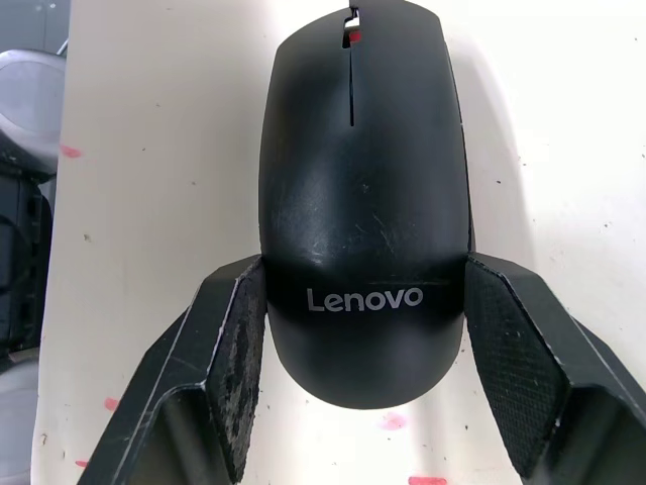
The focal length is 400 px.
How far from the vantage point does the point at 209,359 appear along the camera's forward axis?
0.192 feet

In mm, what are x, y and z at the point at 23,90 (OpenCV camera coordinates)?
(-227, -115, 300)

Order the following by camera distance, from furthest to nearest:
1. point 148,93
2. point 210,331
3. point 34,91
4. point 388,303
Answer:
point 34,91, point 148,93, point 388,303, point 210,331

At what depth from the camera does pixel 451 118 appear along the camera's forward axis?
0.10 m

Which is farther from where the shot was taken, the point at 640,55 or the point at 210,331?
the point at 640,55

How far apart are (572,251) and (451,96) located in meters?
0.06

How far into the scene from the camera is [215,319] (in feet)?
0.21

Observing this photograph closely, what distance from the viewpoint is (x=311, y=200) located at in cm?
9.0

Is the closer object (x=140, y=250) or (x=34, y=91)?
(x=140, y=250)

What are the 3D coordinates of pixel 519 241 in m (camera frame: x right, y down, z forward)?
(0.061, 0.001, 0.120)

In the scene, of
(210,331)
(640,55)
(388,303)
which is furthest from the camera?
(640,55)

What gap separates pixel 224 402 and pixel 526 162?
11.3cm

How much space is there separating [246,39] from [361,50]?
66 mm

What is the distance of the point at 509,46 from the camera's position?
12.8cm

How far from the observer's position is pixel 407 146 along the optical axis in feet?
0.30

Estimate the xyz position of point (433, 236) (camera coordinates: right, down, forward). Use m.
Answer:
(0.025, -0.001, 0.087)

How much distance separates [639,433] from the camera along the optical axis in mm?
51

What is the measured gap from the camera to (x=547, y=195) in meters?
0.12

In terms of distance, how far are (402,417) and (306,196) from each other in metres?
0.08

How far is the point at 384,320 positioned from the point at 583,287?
2.80 inches

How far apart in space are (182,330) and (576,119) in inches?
5.10

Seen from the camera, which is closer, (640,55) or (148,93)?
(640,55)

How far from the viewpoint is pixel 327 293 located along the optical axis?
8.7cm
